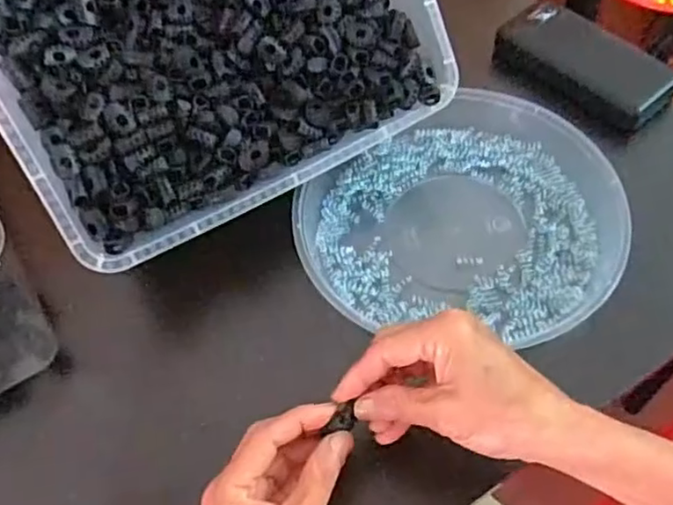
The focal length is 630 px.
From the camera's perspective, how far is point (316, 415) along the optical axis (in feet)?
1.155

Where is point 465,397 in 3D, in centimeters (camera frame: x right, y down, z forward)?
(6.4, 7.2, 31.2)

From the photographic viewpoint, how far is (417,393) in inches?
13.10

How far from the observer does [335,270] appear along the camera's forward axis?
463 mm

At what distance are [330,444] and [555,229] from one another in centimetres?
24.3

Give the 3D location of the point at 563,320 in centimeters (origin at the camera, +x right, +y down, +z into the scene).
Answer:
(15.2, 4.6, 41.8)

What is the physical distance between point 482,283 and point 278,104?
0.643ft

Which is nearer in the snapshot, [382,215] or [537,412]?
[537,412]

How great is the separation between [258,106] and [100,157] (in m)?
0.111

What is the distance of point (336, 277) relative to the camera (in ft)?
1.505

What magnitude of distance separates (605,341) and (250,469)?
1.166 ft

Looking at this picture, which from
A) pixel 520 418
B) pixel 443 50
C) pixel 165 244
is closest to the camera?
pixel 520 418

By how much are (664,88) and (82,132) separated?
46.0 cm

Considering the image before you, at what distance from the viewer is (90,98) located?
42.4 cm

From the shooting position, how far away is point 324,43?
457 millimetres

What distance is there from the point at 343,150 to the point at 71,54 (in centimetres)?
19.5

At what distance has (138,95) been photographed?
0.432 metres

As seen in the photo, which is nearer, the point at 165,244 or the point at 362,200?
the point at 165,244

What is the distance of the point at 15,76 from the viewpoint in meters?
0.420

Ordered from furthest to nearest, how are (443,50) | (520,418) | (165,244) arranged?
(443,50), (165,244), (520,418)

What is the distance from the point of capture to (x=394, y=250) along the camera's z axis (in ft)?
1.562

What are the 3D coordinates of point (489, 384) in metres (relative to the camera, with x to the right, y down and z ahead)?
(0.076, 0.065, 0.310)

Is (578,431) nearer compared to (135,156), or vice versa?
(578,431)
